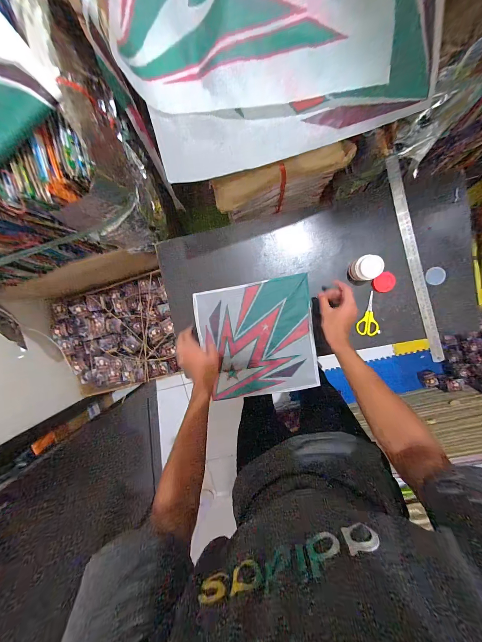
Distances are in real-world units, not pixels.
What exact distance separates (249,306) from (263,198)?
38.5 centimetres

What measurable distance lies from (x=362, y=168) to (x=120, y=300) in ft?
3.156

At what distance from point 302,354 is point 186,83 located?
586mm

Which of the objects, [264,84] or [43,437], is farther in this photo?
[43,437]

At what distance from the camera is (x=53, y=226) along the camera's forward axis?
20.02 inches

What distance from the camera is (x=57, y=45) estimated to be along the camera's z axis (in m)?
0.396

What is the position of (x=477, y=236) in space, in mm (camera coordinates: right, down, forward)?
(1162, -416, 1225)

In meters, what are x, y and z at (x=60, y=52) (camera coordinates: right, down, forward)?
(-0.290, -0.431, 0.399)

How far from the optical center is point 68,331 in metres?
1.021

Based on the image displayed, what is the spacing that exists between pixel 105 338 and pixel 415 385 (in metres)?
1.542

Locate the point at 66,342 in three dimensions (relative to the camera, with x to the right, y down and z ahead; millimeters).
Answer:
(-712, 88, 1019)

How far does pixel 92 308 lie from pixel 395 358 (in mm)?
1513

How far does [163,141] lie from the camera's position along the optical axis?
34.2cm

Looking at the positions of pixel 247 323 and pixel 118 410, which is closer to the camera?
pixel 247 323

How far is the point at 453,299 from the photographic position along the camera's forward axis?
1.186 meters

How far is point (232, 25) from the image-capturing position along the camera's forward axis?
322 millimetres

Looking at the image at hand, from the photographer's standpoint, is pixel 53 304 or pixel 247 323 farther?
pixel 53 304

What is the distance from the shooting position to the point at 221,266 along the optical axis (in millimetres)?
699

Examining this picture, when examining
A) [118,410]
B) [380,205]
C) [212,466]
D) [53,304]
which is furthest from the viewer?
[212,466]

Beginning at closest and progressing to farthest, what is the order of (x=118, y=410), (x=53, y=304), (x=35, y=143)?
(x=35, y=143) < (x=53, y=304) < (x=118, y=410)

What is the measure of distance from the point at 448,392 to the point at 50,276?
71.55 inches

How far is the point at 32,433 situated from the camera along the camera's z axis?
3.334ft

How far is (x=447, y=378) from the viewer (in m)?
1.258
